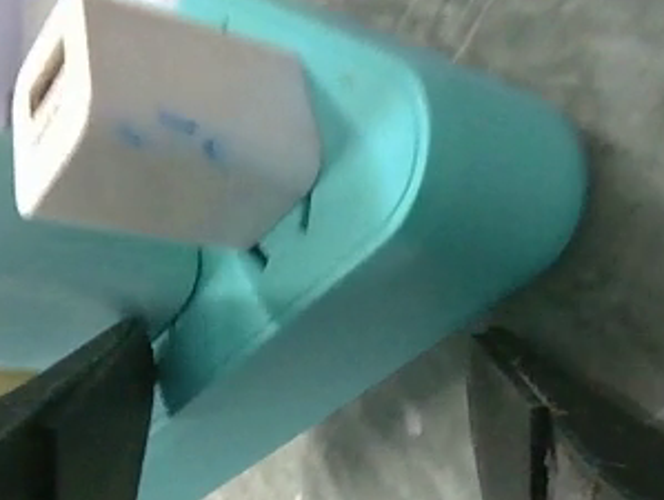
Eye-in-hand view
From the look of it, the surface at [527, 156] is one hundred seventeen millimetres from the camera.
The estimated depth of the surface at [1, 390] from the camera is one hundred seventy-two millimetres.
Along the camera's viewing axis, the surface at [323, 158] is one hundred twenty-one millimetres out.
The z-distance from the camera to the surface at [629, 198] is one hundred twenty-four millimetres.
From where the picture was taken, the surface at [300, 141] is about one hundred twenty millimetres away.
Going straight from the surface at [620, 145] to the surface at [629, 198] covers eight millimetres.
Seen from the camera, the surface at [522, 374] lies at a depth of one hundred seventeen millimetres.
